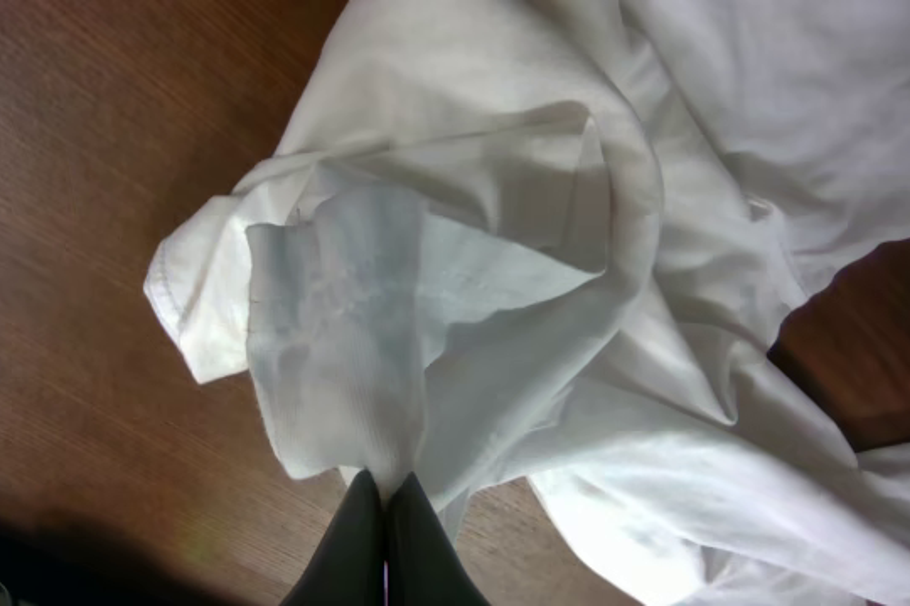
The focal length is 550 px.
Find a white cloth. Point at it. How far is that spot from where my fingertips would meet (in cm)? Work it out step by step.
Where the fingertips would meet: pixel (385, 498), depth ≈ 9.5 cm
White cloth: pixel (503, 292), depth ≈ 21.5 cm
Ahead = object depth − fingertip depth = 21.5 − 9.5 = 12.0 cm
Right of the fingertips ≈ 4.5 cm
Down from the fingertips ≈ -3.9 cm
Straight-line distance = √(ahead² + right² + down²) = √(12.0² + 4.5² + (-3.9)²) = 13.4 cm
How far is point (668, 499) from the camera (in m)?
0.27
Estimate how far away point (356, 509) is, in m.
0.08
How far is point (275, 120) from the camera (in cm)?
20.6
